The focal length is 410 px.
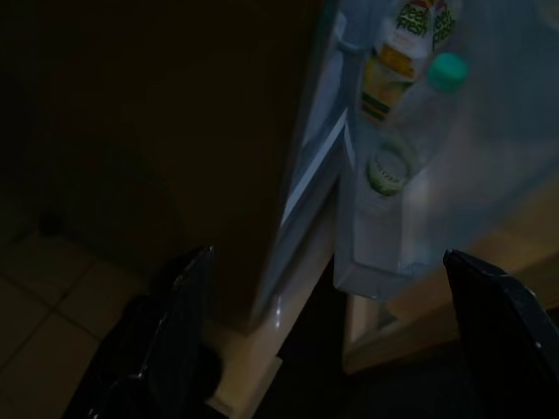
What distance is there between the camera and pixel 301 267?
743mm

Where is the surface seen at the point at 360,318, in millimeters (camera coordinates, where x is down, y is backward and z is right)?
(177, -642, 131)

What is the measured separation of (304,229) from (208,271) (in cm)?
59.7

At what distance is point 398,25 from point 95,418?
0.370m

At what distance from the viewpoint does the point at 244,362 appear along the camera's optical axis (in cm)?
68.0

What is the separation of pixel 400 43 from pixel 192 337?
0.345 meters

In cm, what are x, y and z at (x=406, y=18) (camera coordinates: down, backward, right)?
(-16.5, -34.2, 11.0)

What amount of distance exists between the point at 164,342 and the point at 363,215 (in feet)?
1.095

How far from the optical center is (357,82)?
0.439 meters

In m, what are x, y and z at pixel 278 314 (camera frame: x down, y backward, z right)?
(0.187, -0.712, -0.002)

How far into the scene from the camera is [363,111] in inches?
17.33

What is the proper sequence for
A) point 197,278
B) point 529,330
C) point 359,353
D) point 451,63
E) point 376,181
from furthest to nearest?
point 359,353 → point 376,181 → point 451,63 → point 197,278 → point 529,330

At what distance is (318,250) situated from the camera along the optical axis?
2.482ft

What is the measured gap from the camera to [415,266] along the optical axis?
37.2cm

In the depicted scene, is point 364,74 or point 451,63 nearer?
point 451,63

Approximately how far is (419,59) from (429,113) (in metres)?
0.085

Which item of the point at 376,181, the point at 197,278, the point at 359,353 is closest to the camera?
the point at 197,278

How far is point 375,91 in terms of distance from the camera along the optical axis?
0.412 meters

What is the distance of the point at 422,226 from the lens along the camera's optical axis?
1.328ft

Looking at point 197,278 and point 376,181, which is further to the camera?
point 376,181

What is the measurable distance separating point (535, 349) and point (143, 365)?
67mm

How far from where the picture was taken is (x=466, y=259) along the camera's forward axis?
0.322ft

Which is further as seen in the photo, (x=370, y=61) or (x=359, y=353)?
(x=359, y=353)
